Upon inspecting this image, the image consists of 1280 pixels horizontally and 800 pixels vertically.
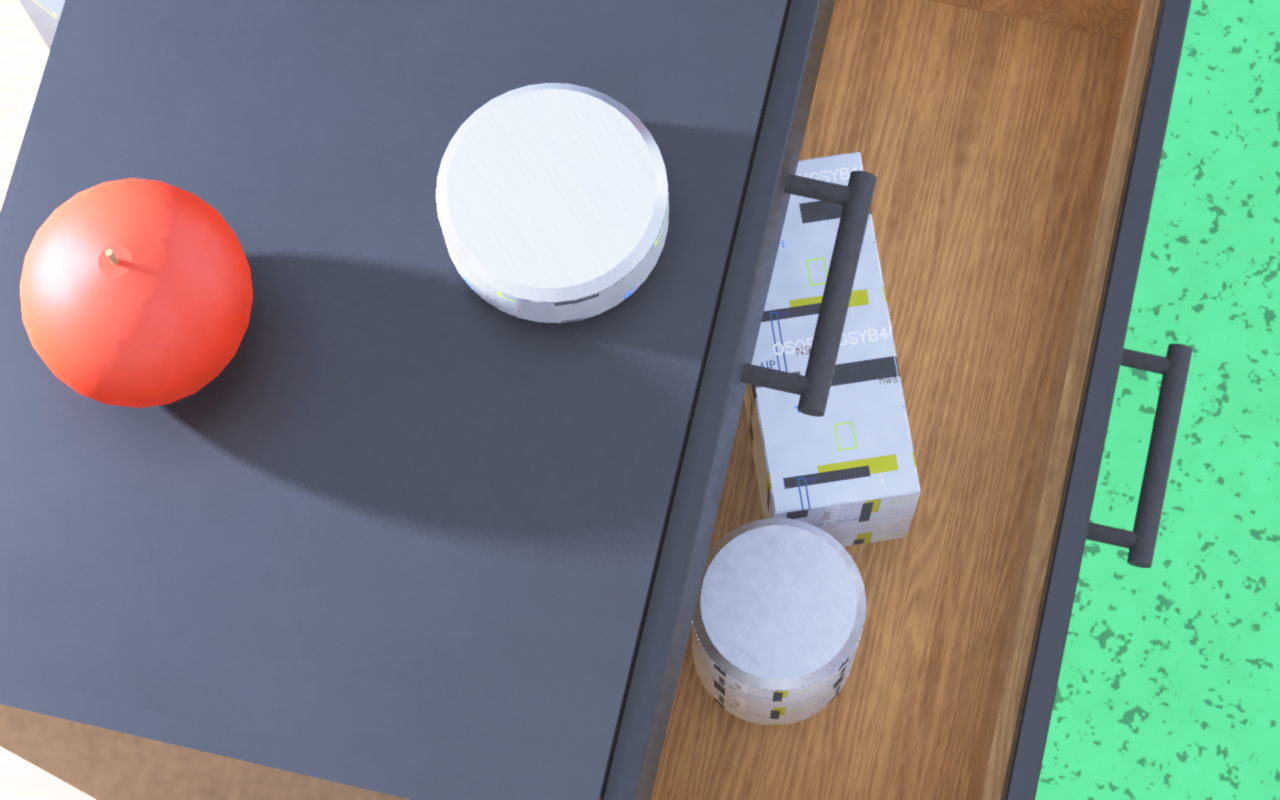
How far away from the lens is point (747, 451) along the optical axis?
129.1 cm

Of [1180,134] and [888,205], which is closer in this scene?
[888,205]

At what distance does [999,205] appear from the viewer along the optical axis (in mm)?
1320

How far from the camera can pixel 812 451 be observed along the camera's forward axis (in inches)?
47.03

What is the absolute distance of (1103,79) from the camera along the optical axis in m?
1.335

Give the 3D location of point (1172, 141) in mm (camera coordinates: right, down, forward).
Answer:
(428, -208, 2217)

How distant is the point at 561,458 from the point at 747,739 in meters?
0.285

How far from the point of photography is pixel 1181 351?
4.040 ft

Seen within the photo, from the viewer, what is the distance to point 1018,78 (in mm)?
1336

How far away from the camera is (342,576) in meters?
1.007

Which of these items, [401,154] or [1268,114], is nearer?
[401,154]

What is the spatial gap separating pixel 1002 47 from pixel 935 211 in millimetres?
91

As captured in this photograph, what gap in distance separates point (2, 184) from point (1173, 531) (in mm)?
1017

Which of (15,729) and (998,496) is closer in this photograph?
(15,729)

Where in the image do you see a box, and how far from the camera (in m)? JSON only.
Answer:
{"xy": [865, 415], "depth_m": 1.198}

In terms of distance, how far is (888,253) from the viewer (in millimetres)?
1315

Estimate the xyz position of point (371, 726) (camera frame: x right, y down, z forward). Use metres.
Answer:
(-0.097, 0.118, 0.993)

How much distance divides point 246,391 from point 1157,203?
4.307ft
